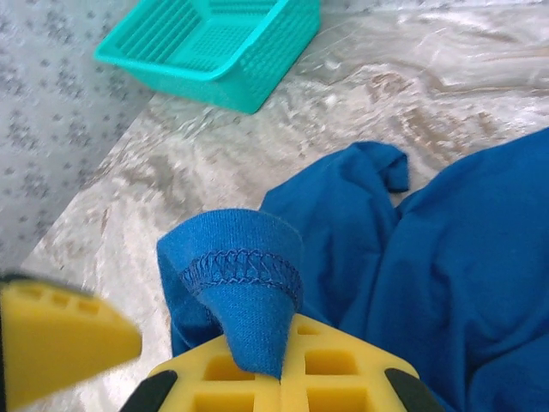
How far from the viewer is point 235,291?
0.221 ft

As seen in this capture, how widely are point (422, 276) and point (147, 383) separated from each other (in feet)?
0.761

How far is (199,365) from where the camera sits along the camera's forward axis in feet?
0.219

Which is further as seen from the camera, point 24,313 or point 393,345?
point 393,345

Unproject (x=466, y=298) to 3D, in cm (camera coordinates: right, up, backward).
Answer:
(13.4, -6.5, -23.4)

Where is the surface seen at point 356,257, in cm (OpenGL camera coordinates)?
(6.7, -4.3, -28.0)

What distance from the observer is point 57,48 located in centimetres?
54.5

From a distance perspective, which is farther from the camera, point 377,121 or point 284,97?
point 284,97

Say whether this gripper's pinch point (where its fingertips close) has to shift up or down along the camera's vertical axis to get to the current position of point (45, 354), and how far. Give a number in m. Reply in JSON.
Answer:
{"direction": "down", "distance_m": 0.030}

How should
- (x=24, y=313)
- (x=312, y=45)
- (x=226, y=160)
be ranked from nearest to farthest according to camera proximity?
(x=24, y=313) → (x=226, y=160) → (x=312, y=45)

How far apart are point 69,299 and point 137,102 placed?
1.990 feet

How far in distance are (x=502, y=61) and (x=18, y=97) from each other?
2.202ft

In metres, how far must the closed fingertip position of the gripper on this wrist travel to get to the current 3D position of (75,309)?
0.111

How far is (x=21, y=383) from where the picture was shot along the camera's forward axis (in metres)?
0.146

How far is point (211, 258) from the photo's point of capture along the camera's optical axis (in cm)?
7.1

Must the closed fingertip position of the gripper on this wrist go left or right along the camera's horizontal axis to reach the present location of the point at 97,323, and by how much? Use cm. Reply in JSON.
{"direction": "left", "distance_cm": 8.2}

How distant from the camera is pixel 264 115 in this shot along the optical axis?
1.549 feet

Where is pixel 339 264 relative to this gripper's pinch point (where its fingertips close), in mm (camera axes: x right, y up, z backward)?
(53, -14, -191)

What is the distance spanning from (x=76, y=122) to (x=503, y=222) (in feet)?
2.155

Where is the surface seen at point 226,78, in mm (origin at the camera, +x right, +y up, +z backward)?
(-58, 151, -394)

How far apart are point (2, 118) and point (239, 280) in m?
0.627

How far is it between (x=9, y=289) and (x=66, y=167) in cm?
54.1

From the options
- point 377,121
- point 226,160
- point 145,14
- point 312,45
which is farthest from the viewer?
point 145,14

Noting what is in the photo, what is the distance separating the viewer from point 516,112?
32.5cm

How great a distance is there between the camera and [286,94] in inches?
18.68

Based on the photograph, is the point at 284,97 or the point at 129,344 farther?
the point at 284,97

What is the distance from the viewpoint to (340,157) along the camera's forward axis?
0.313m
